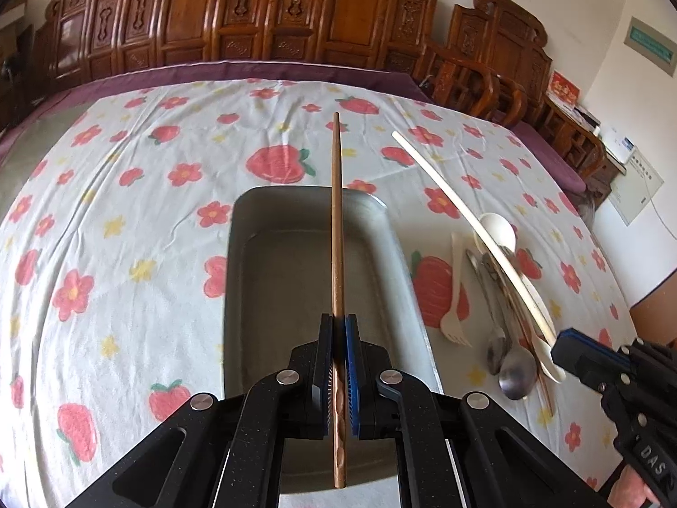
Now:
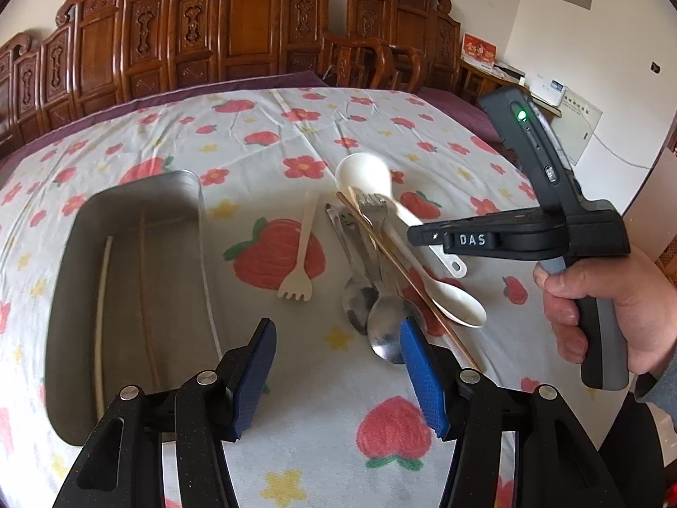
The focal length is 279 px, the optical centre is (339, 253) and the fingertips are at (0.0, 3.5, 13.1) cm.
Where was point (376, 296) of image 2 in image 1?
[510, 346]
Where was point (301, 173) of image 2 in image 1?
[442, 208]
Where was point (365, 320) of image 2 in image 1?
[500, 364]
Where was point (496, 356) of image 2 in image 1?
[561, 404]
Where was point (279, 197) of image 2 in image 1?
[427, 231]
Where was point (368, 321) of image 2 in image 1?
[502, 365]
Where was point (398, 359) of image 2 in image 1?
[514, 396]
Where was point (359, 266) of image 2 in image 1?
[495, 317]
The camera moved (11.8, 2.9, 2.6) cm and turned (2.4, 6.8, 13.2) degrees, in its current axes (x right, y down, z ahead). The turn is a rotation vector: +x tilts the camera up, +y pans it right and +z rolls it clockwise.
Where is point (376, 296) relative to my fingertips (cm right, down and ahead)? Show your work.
In image 1: (510, 346)
Lens distortion: too large to triangulate
Depth ≈ 20.0 cm
Right of the camera = (x - centre x) * depth / focal length = (376 - 339) * 20.0 / 279 = 2.7 cm
Down from the camera = (y - centre y) * depth / focal length = (296 - 253) * 20.0 / 279 = 3.1 cm
Offset = (right, down, depth) - fingertips = (2.7, 3.1, 20.0) - (0.0, 3.5, 13.1) = (2.7, -0.4, 6.9) cm
Would the fingertips close on that exact spot? no
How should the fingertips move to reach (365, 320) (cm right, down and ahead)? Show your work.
In image 1: (500, 364)
Lens distortion: too large to triangulate
Depth ≈ 19.4 cm
Right of the camera ≈ 1.9 cm
Down from the camera ≈ 4.8 cm
Offset = (right, down, depth) - fingertips = (1.9, 4.8, 19.4) - (0.0, 3.5, 13.1) = (1.9, 1.3, 6.3) cm
Would the fingertips close on that exact spot? no
